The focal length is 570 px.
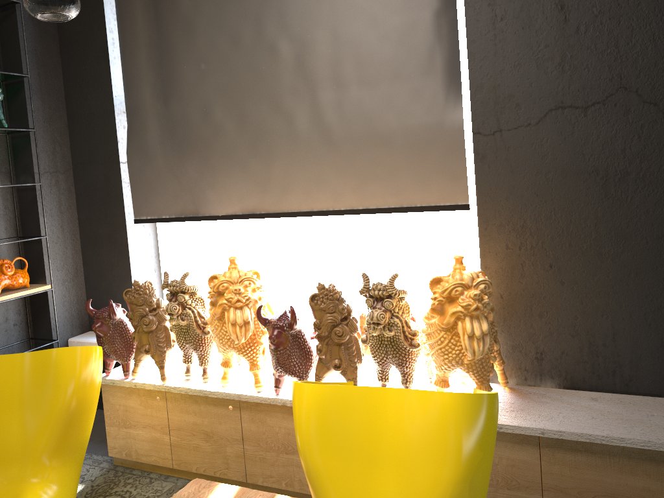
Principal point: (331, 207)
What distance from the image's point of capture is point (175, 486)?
9.60ft

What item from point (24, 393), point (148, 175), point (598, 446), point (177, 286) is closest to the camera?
point (598, 446)

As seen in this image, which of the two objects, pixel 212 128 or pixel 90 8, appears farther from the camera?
pixel 90 8

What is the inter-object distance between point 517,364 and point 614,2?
157 cm

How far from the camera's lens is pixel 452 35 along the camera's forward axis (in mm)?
2808

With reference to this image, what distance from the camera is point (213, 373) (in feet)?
9.91

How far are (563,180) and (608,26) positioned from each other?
0.64 meters

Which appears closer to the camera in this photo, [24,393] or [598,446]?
[598,446]

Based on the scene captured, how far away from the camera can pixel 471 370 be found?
2.23 metres

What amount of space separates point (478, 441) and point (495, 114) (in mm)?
1435

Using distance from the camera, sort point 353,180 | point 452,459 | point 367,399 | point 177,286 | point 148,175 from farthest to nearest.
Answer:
point 148,175 → point 353,180 → point 177,286 → point 367,399 → point 452,459

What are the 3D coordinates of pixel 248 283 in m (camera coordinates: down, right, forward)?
(0.35, -0.38, 2.65)

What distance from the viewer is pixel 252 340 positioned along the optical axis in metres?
2.69

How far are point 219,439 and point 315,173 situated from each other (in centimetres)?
145

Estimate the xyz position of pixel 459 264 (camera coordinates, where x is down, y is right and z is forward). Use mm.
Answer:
(222, 499, 2246)

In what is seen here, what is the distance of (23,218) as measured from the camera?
375 cm

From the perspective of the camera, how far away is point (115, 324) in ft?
9.88

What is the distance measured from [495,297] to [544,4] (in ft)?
4.20

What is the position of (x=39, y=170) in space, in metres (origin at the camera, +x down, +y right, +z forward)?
(-0.23, -1.84, 3.60)

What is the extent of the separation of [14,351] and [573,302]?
335 centimetres

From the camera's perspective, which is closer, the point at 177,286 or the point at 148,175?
the point at 177,286

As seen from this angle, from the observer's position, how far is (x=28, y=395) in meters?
2.41

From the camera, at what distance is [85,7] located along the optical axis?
375cm
